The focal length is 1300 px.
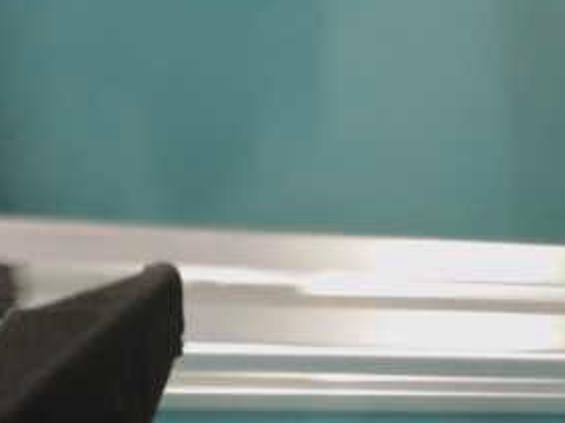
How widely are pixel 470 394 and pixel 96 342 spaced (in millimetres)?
189

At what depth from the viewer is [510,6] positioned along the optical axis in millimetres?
374

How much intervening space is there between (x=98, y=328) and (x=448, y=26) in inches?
10.43

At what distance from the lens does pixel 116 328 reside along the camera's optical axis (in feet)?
0.39

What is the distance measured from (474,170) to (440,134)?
0.045ft

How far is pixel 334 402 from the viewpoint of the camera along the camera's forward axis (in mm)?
287

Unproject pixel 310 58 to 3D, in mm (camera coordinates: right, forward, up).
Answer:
(8, 348, 41)

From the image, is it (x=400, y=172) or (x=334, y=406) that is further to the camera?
(x=400, y=172)

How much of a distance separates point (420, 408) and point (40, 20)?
139 mm

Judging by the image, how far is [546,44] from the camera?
0.37 m

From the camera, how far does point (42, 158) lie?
0.31m

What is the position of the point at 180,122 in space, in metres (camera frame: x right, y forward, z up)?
(-0.025, 0.328, 0.022)

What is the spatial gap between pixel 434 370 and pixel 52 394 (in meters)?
0.19

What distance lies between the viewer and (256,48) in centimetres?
34.6

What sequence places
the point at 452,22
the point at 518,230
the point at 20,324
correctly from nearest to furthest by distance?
1. the point at 20,324
2. the point at 518,230
3. the point at 452,22

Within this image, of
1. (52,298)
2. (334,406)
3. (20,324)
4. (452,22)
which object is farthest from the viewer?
(452,22)

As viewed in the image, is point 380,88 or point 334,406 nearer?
point 334,406

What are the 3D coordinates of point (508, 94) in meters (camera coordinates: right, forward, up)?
(0.062, 0.354, 0.032)

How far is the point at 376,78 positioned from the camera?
348 mm

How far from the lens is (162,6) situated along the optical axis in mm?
348

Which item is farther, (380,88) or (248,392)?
(380,88)

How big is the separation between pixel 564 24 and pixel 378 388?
0.475 feet

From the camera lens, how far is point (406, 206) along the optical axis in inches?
12.82
